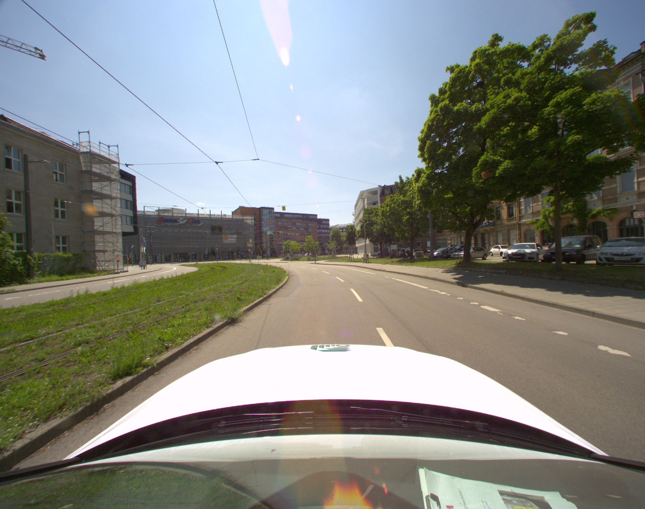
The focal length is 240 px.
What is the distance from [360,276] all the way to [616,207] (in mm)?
24614

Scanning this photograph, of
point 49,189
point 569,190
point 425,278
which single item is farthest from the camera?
point 49,189

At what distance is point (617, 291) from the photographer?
23.1 feet

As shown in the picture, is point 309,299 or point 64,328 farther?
point 309,299

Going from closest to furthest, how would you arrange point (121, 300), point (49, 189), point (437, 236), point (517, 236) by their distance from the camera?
point (121, 300) → point (49, 189) → point (517, 236) → point (437, 236)

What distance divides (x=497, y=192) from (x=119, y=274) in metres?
32.2

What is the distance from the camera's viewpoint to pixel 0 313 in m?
6.84

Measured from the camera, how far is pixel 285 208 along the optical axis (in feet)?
71.0

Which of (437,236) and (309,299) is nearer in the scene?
(309,299)

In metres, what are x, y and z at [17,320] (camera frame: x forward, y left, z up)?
(5.31, 6.81, -1.47)

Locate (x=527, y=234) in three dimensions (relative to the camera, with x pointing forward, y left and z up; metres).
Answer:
(31.87, -26.53, 2.38)

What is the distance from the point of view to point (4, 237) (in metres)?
15.1

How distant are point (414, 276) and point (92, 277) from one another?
26.1m

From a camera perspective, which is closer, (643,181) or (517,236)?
(643,181)

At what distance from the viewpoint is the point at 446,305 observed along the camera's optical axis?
276 inches

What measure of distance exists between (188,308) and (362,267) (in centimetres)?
2191

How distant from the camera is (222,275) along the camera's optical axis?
57.3ft

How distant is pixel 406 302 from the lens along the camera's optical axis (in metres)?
7.41

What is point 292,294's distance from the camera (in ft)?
30.9

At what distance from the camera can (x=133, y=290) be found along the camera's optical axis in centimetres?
1080

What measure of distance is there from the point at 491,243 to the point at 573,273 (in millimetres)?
33989

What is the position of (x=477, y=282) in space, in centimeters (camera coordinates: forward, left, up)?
(1074, -669, -132)

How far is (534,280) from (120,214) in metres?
37.1
